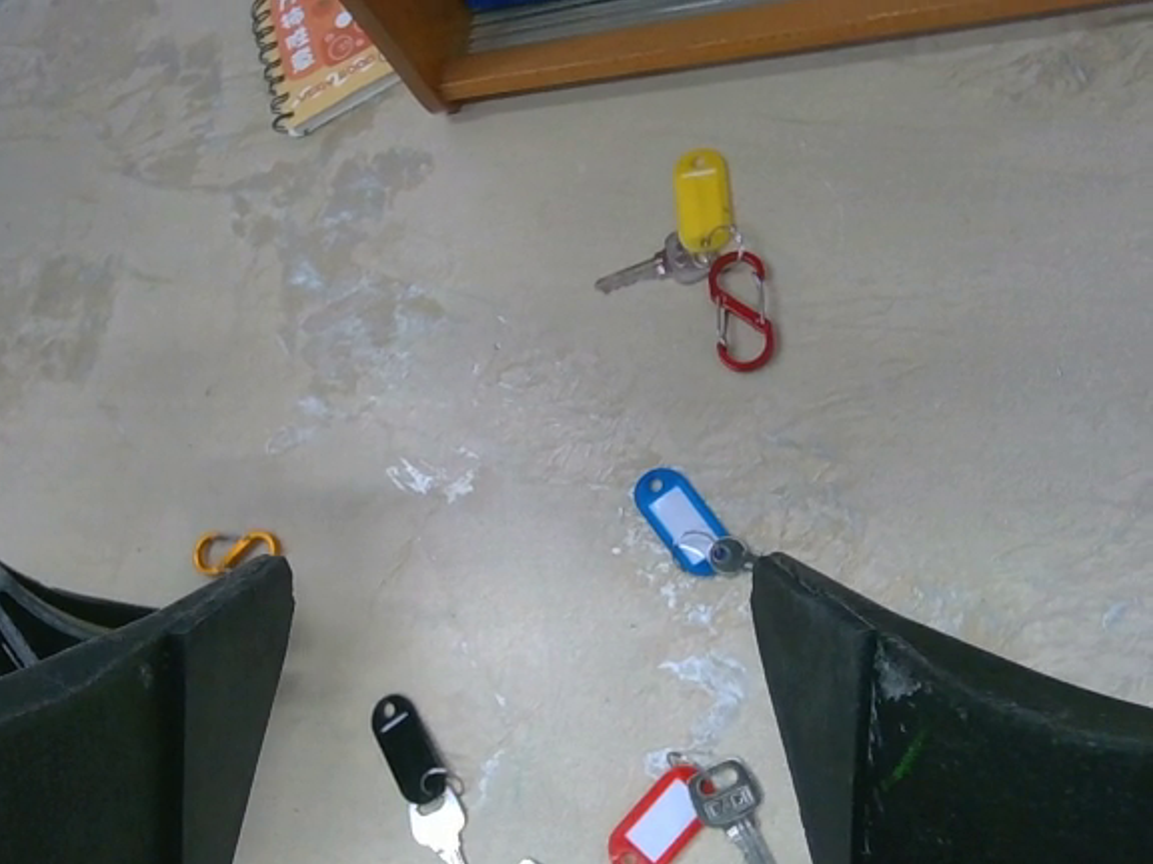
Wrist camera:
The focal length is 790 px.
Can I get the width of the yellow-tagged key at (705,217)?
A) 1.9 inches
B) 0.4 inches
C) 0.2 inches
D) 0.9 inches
D

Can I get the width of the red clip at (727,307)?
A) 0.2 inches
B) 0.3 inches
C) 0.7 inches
C

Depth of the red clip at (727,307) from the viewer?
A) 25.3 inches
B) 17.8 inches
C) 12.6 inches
C

